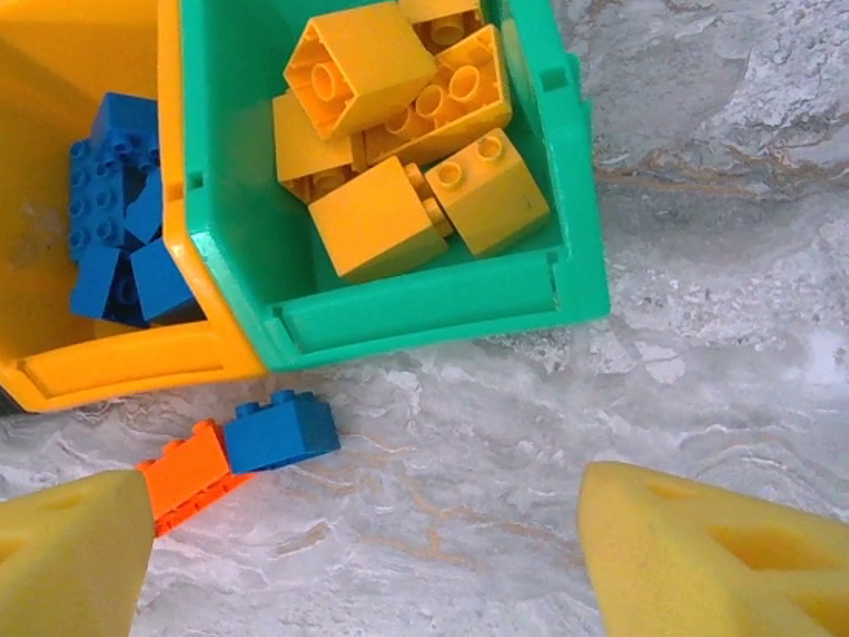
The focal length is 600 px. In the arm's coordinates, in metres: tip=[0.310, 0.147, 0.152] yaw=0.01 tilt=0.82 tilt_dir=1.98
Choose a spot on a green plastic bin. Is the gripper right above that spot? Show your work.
Green plastic bin: at (541, 207)
Going straight down, the gripper lands at: (514, 469)
Offset right in the picture ≈ 0.022 m
Offset up in the picture ≈ 0.089 m
Picture right, in the arm's axes = (cos(yaw), sin(yaw)) = (cos(0.01), sin(0.01)) = (1.000, 0.010)
Picture up, in the arm's axes = (-sin(yaw), cos(yaw)) = (-0.010, 1.000)
Move = offset right × picture right + offset up × picture up = 0.022 × (1.000, 0.010) + 0.089 × (-0.010, 1.000) = (0.021, 0.089) m
Target = tip + move = (0.310, 0.147) + (0.021, 0.089) = (0.331, 0.236) m
Length of the move = √(0.021² + 0.089²) = 0.091 m
Lined up (within 0.02 m)? 0.091 ≥ 0.02, so no
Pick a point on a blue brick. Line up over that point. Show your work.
Blue brick: at (276, 429)
Going straight down, the gripper lands at: (514, 469)
Offset right in the picture ≈ -0.077 m
Offset up in the picture ≈ 0.016 m
Picture right, in the arm's axes = (cos(yaw), sin(yaw)) = (cos(0.01), sin(0.01)) = (1.000, 0.010)
Picture up, in the arm's axes = (-sin(yaw), cos(yaw)) = (-0.010, 1.000)
Move = offset right × picture right + offset up × picture up = -0.077 × (1.000, 0.010) + 0.016 × (-0.010, 1.000) = (-0.077, 0.015) m
Target = tip + move = (0.310, 0.147) + (-0.077, 0.015) = (0.233, 0.162) m
Length of the move = √((-0.077)² + 0.015²) = 0.078 m
Lined up before moving (within 0.02 m)? 0.078 ≥ 0.02, so no
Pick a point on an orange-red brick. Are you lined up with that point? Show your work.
Orange-red brick: at (190, 471)
Going straight down, the gripper lands at: (514, 469)
Offset right in the picture ≈ -0.113 m
Offset up in the picture ≈ 0.001 m
Picture right, in the arm's axes = (cos(yaw), sin(yaw)) = (cos(0.01), sin(0.01)) = (1.000, 0.010)
Picture up, in the arm's axes = (-sin(yaw), cos(yaw)) = (-0.010, 1.000)
Move = offset right × picture right + offset up × picture up = -0.113 × (1.000, 0.010) + 0.001 × (-0.010, 1.000) = (-0.113, 0.000) m
Target = tip + move = (0.310, 0.147) + (-0.113, 0.000) = (0.197, 0.147) m
Length of the move = √((-0.113)² + 0.000²) = 0.113 m
Lined up (within 0.02 m)? 0.113 ≥ 0.02, so no
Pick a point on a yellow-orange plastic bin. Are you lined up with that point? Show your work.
Yellow-orange plastic bin: at (63, 36)
Going straight down, the gripper lands at: (514, 469)
Offset right in the picture ≈ -0.176 m
Offset up in the picture ≈ 0.193 m
Picture right, in the arm's axes = (cos(yaw), sin(yaw)) = (cos(0.01), sin(0.01)) = (1.000, 0.010)
Picture up, in the arm's axes = (-sin(yaw), cos(yaw)) = (-0.010, 1.000)
Move = offset right × picture right + offset up × picture up = -0.176 × (1.000, 0.010) + 0.193 × (-0.010, 1.000) = (-0.178, 0.191) m
Target = tip + move = (0.310, 0.147) + (-0.178, 0.191) = (0.132, 0.338) m
Length of the move = √((-0.178)² + 0.191²) = 0.261 m
Lined up (within 0.02 m)? 0.261 ≥ 0.02, so no
